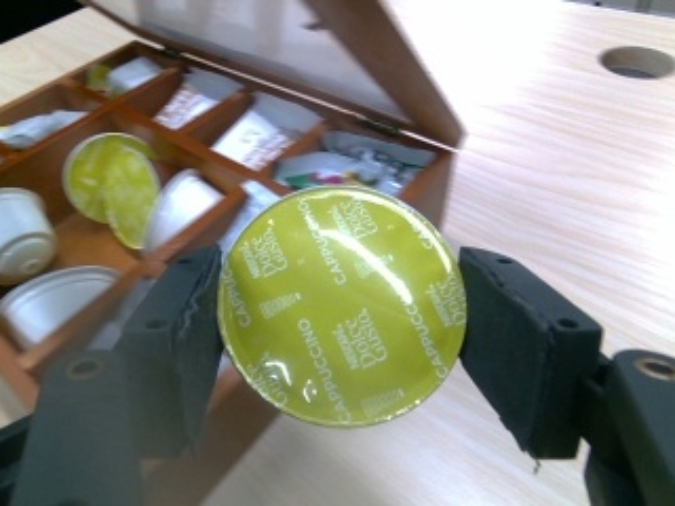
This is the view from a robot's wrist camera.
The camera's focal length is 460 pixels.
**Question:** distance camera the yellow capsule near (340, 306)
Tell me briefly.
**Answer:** Roughly 8.9 centimetres.

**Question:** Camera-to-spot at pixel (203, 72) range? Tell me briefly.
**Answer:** Approximately 28.6 centimetres.

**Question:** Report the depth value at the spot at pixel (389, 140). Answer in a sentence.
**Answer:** The spot at pixel (389, 140) sits about 22.7 centimetres away.

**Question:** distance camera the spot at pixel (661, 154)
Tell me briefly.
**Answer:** Maybe 28.6 centimetres.

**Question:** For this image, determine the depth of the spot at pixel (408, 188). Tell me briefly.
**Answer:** About 20.3 centimetres from the camera.

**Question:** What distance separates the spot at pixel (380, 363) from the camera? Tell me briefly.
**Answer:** 8.8 centimetres from the camera.

